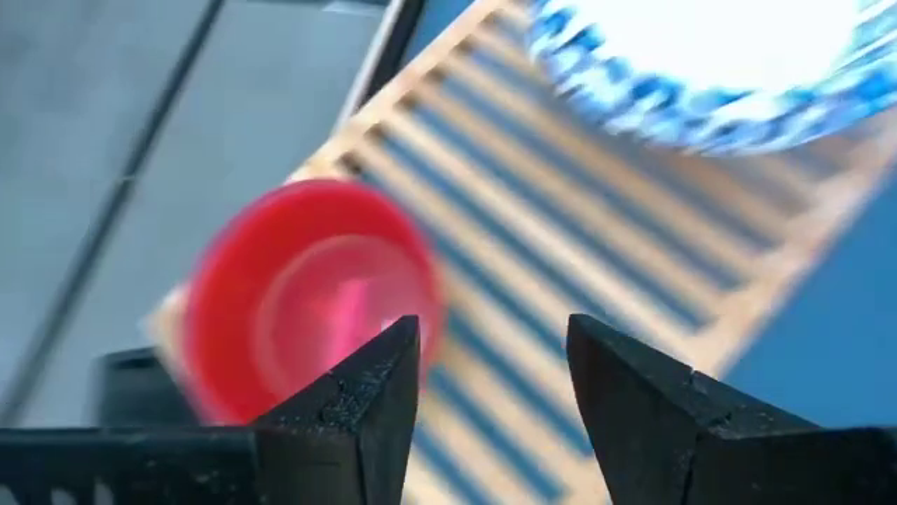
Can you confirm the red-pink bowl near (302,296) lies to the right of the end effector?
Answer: no
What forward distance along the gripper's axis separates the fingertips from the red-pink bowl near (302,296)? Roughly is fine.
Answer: 13 cm
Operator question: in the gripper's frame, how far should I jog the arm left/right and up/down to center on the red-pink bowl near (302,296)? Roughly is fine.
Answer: left by 9 cm; down by 5 cm
